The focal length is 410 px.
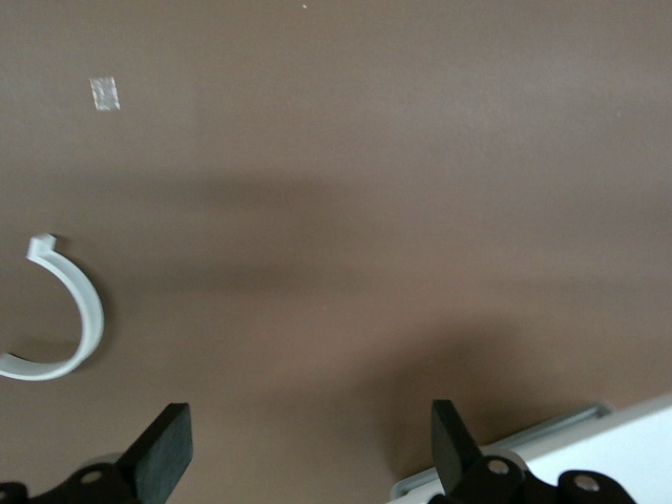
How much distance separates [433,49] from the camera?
0.386m

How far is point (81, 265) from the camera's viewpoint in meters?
0.453

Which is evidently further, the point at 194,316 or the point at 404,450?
the point at 404,450

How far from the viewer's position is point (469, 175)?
0.418m

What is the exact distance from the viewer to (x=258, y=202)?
0.429 metres

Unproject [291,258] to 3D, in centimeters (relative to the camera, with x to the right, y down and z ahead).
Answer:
(-5.2, 0.2, 44.6)

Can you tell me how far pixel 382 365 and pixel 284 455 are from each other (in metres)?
0.179

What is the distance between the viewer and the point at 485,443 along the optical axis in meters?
0.508

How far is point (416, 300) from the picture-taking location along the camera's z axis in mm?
458

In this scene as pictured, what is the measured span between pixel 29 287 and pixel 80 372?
0.382 ft

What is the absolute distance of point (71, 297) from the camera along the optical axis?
1.520ft

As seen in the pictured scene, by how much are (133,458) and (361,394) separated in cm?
40.2

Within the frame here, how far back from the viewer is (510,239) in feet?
1.431

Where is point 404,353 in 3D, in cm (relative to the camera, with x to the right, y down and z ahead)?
(7.7, 11.3, 47.6)

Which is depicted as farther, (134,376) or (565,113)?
(134,376)

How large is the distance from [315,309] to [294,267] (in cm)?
5.5

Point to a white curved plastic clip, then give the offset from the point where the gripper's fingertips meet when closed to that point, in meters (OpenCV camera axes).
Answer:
(92, 314), offset (-0.266, 0.003, 0.289)

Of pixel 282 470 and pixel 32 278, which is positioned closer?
pixel 32 278
